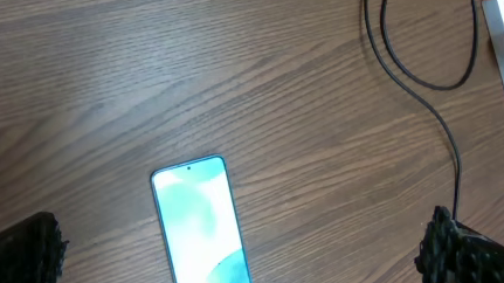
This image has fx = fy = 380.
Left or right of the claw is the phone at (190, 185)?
left
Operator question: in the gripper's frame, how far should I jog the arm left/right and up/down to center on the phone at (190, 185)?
left by 5.8 cm; down by 17.0 cm
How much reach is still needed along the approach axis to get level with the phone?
23.1 cm
